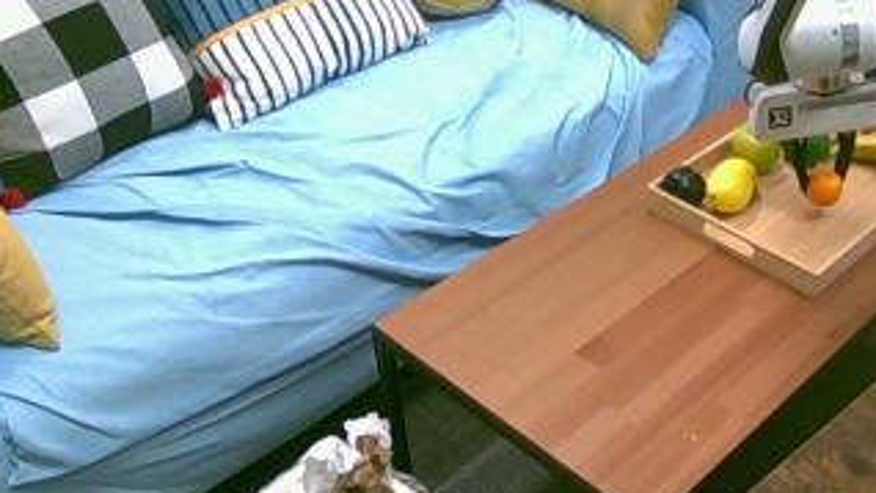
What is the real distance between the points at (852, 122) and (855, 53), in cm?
19.8
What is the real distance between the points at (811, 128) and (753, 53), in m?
0.213
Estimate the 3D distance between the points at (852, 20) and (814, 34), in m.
0.049
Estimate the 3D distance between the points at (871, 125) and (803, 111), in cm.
9.9
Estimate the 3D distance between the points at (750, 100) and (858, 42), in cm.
20.6
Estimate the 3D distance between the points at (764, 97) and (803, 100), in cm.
5.2
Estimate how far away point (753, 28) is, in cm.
128.2
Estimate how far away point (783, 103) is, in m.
1.431
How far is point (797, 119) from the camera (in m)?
1.446
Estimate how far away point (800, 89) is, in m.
1.420
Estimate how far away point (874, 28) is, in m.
1.268
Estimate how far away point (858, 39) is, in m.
1.268
